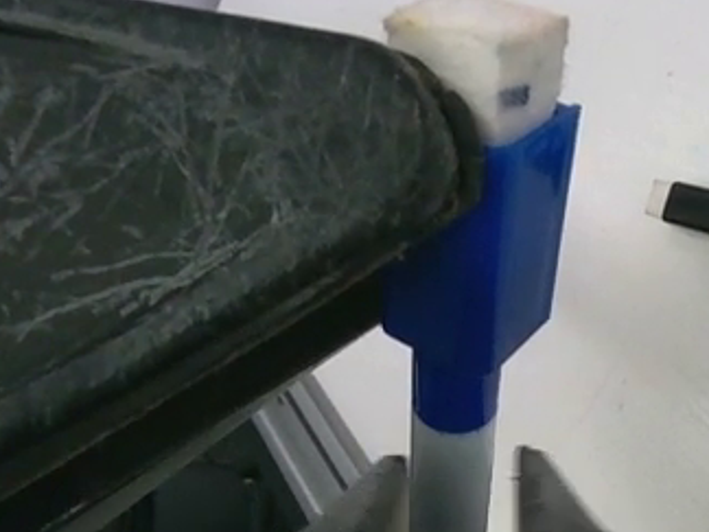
Looking through the camera, pixel column 460, row 311 is about 9 cm away.
Measured from the camera, the closer of pixel column 598, row 467 and pixel column 97, row 316 is pixel column 97, row 316.
Measured from the camera, pixel column 539, row 353 is 30 cm away.
